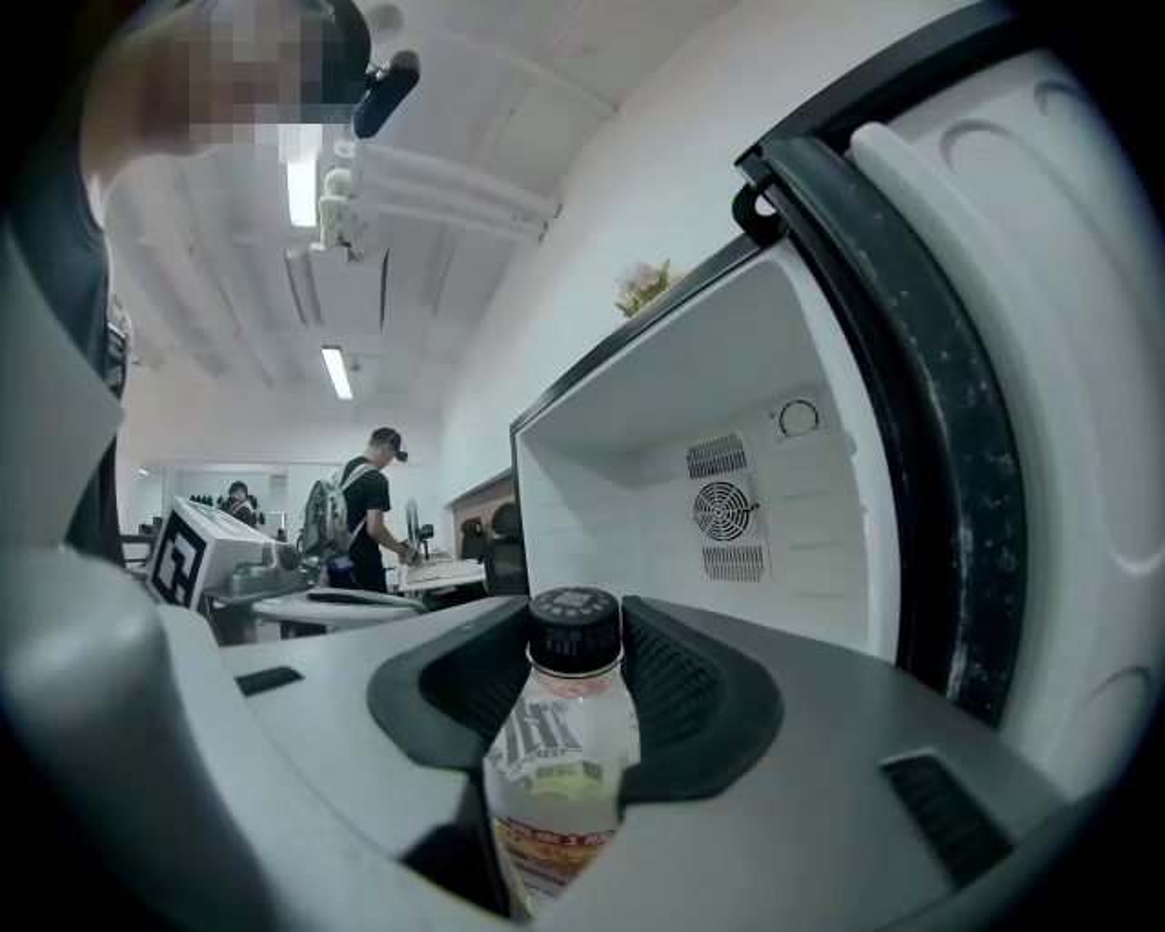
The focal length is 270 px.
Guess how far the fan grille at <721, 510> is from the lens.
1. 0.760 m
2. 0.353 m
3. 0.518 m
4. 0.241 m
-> 2.
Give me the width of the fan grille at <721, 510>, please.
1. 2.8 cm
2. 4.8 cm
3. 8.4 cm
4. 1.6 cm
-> 3.
